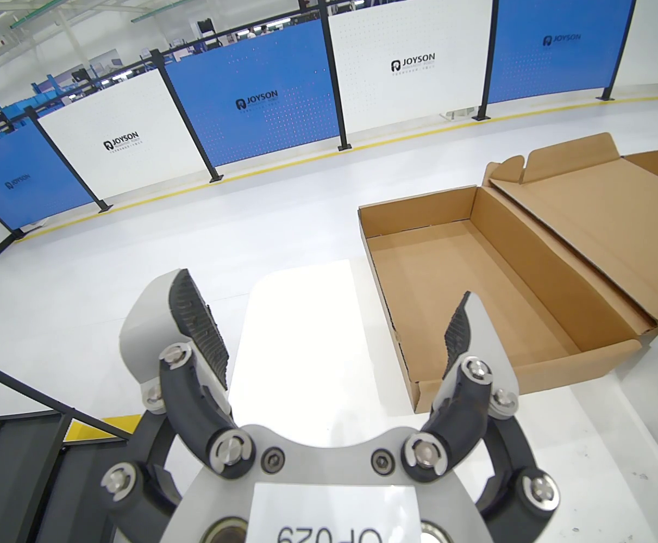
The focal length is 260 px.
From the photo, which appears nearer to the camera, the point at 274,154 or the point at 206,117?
the point at 206,117

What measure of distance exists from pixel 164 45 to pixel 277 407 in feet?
13.15

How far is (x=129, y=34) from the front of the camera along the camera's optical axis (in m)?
2.58

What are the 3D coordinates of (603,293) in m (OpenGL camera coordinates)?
(0.283, -0.022, -0.255)

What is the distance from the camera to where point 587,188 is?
402 mm

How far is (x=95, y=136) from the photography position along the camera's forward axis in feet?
7.19

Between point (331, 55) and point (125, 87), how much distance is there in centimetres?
172.4

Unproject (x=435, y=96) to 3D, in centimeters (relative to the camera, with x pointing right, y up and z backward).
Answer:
(96.8, 159.0, -235.4)

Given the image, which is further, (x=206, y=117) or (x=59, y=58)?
(x=59, y=58)

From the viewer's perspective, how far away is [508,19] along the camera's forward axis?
6.378ft

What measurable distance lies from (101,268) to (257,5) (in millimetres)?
3016

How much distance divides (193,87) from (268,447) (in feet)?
9.22

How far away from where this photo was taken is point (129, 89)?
6.657ft

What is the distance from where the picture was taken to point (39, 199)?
2.46 m

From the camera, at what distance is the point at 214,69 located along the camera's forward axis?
80.47 inches

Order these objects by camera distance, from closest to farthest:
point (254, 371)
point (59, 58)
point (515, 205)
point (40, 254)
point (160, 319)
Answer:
point (160, 319) < point (254, 371) < point (515, 205) < point (40, 254) < point (59, 58)

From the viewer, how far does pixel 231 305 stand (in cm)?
136.5

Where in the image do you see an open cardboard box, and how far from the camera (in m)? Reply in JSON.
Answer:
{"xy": [476, 274], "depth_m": 0.378}
